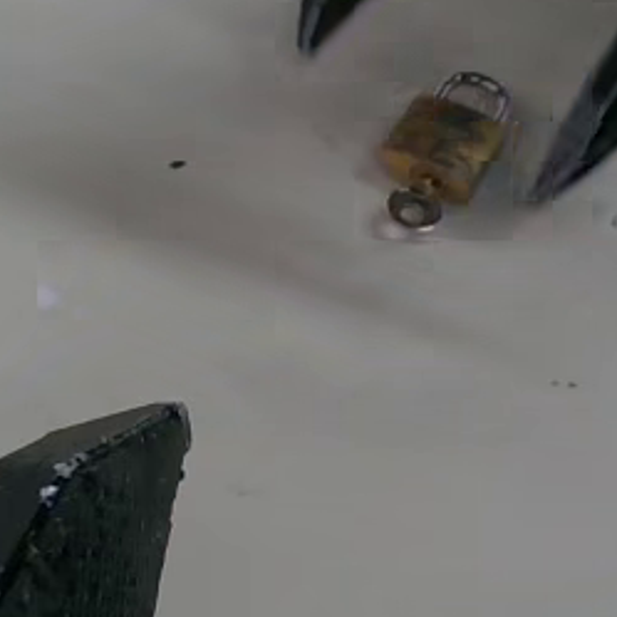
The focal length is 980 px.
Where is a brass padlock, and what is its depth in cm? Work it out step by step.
Position in the image: (447, 142)
Opposite edges: (399, 119), (481, 175)
Span in the image = √((481 − 399)² + (175 − 119)²) = 99 px
Physical span ≈ 2.4 cm
Depth = focal length × physical span / span in the image = 980 × 2.4 / 99 = 23.8 cm
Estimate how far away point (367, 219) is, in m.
0.22
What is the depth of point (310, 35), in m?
0.23
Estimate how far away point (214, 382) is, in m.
0.19
